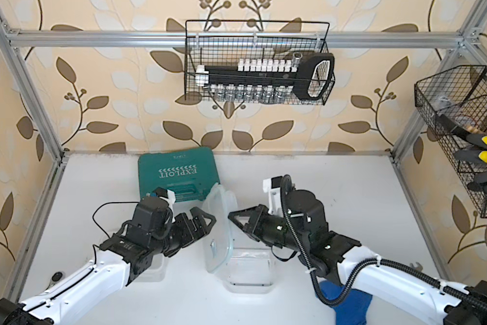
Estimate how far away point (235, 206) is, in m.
0.81
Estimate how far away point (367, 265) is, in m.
0.56
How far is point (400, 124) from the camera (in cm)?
117.6
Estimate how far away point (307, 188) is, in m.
1.14
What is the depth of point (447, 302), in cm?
46.1
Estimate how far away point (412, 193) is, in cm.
118.2
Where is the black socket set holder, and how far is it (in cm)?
(253, 81), 86.6 cm
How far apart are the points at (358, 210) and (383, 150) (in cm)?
32.1
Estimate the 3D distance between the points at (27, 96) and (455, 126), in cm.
110.5
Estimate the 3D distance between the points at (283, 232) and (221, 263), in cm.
17.3
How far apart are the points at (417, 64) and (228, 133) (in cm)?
58.3
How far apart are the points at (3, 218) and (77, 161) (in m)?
0.33
